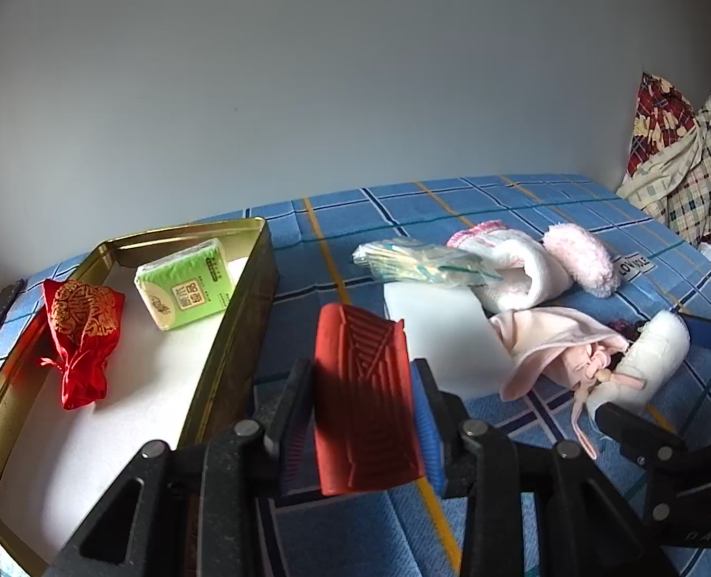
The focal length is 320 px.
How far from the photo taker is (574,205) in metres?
0.375

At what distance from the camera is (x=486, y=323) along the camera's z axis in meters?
0.173

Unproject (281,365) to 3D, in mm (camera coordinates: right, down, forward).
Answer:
(-47, 48, 191)

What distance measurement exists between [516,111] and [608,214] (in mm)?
218

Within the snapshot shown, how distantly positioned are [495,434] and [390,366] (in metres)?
0.052

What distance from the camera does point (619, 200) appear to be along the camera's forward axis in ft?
1.345

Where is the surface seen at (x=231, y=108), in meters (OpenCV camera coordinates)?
(-0.149, -0.214, 0.315)

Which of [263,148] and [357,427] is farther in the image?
[263,148]

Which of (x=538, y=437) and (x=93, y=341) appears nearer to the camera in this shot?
(x=538, y=437)

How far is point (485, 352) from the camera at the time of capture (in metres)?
0.157

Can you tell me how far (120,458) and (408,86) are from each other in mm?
475

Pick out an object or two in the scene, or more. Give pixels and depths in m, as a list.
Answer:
- blue plaid sheet [474,203]: 0.373 m

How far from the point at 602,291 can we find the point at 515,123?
35.3 cm

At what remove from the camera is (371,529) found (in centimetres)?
11.0

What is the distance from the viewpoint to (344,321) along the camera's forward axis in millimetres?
127

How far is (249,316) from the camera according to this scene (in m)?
0.185

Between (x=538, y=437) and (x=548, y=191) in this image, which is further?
(x=548, y=191)

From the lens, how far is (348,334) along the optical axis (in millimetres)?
123
